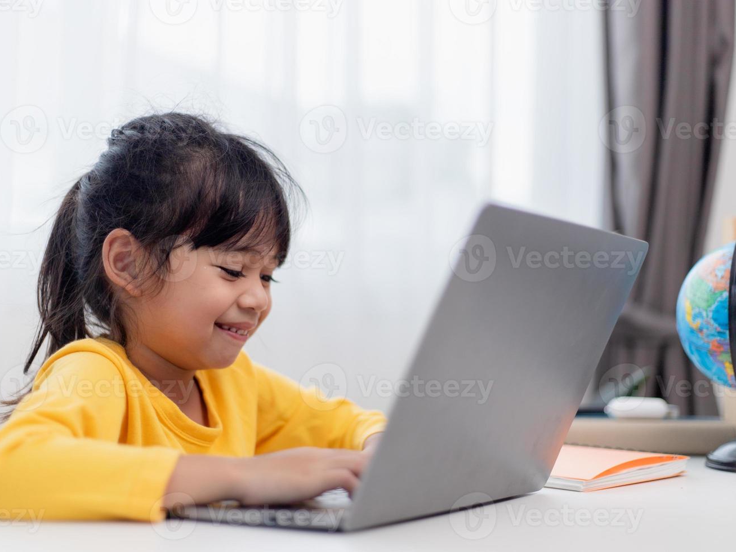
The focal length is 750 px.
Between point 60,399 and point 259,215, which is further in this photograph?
point 259,215

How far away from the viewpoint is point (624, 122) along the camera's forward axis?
199 centimetres

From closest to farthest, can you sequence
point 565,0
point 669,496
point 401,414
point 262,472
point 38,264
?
point 401,414, point 262,472, point 669,496, point 38,264, point 565,0

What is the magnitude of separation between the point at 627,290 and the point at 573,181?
1330mm

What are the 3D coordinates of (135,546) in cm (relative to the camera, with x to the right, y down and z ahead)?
(-16, 18, 51)

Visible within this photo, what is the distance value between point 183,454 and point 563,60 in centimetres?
169

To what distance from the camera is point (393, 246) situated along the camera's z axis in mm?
1746

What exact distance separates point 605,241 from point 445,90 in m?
1.24

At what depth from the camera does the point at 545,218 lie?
0.57 meters

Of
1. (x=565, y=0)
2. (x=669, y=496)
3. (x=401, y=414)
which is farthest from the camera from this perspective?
(x=565, y=0)

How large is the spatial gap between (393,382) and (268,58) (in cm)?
78

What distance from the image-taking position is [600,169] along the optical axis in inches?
79.7

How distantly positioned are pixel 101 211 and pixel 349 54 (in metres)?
0.92

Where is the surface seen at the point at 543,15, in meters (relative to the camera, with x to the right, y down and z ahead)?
(0.46, -0.68, 1.97)

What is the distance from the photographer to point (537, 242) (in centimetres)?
57

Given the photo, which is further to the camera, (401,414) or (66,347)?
(66,347)

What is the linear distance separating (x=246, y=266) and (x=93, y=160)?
27.7 inches

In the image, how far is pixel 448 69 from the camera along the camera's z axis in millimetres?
1827

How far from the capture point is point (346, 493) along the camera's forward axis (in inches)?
28.2

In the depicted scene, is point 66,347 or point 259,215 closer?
point 66,347

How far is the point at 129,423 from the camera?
0.82 m

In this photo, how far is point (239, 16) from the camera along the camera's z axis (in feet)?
5.31

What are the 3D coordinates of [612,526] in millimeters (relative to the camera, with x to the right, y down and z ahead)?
(206, 211, 633)
